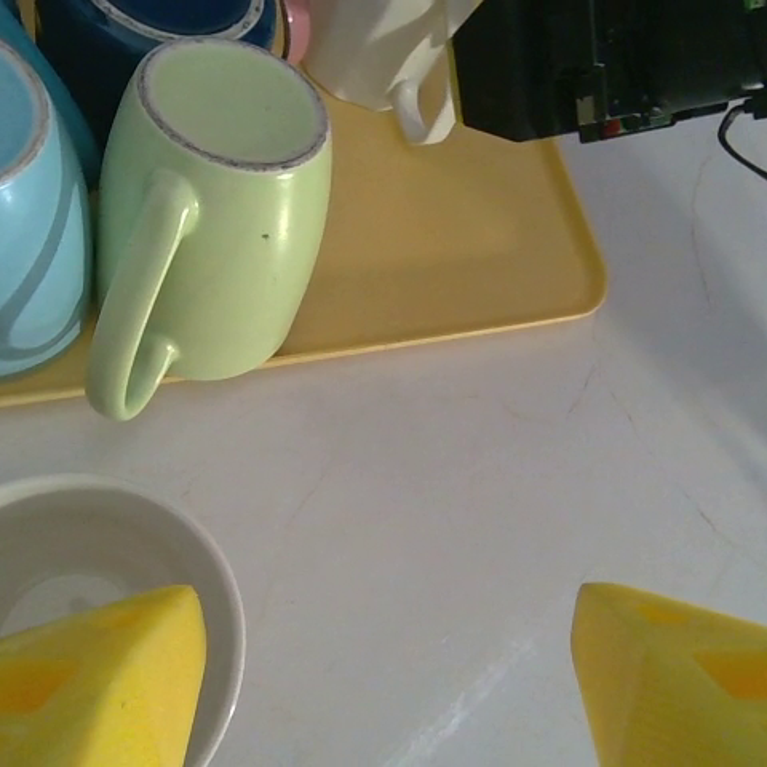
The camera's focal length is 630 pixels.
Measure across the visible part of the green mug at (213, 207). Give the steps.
Physical size ≈ 12.0 cm
Opposite edges: (202, 378), (225, 41)
Apparent size = √((225 − 202)² + (378 − 41)²) = 338 px
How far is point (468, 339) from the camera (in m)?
0.335
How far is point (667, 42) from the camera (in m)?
0.211
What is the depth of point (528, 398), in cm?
33.9
